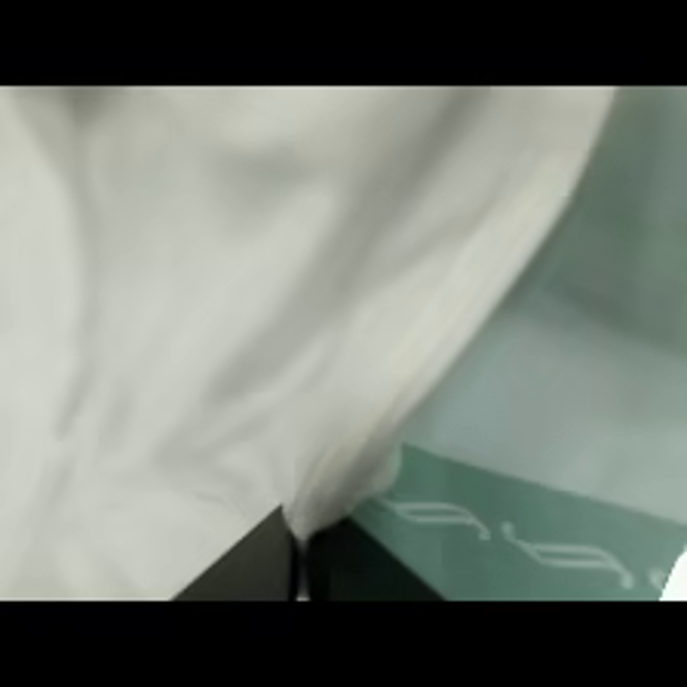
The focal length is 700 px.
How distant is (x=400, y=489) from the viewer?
0.616 feet

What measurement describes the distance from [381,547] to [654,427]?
0.206 feet

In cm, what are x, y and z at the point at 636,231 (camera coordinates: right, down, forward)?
(6.2, -2.7, 12.9)

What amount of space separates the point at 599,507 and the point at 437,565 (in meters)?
0.050

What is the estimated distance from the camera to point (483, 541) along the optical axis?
0.184m

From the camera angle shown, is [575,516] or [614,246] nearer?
[614,246]

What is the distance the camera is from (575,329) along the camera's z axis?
142mm

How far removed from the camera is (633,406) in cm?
14.5

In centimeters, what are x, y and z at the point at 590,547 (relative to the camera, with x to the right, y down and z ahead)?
(7.1, 4.0, 17.0)

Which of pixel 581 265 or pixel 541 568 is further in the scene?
pixel 541 568

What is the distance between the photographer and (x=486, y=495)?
0.577 ft

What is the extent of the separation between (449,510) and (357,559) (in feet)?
0.141

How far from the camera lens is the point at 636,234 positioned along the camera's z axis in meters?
0.129

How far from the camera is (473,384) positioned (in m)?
0.161

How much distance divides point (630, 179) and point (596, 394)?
44 mm

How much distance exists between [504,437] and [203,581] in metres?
0.076

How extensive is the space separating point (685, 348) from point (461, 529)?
75 mm

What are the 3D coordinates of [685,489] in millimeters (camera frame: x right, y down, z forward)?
(83, 23, 151)

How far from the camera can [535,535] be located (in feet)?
0.577

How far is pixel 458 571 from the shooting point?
193 millimetres
